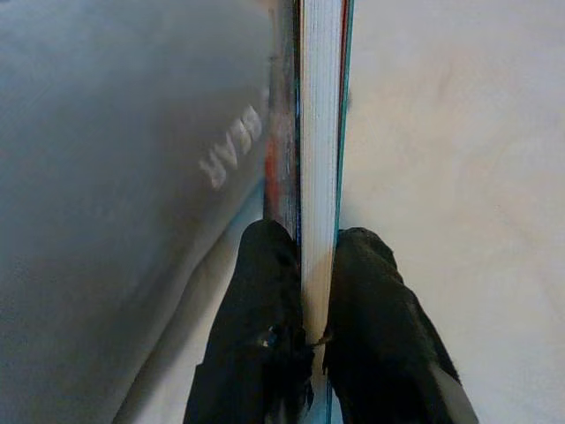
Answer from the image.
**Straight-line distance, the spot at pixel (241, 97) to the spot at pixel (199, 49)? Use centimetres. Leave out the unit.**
4.4

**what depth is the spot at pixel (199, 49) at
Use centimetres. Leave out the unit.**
25.4

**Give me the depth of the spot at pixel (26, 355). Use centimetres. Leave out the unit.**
17.3

